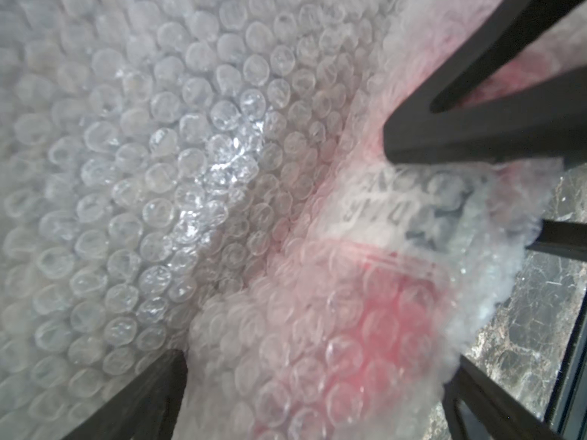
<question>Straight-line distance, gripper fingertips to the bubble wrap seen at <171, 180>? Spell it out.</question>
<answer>Eight centimetres</answer>
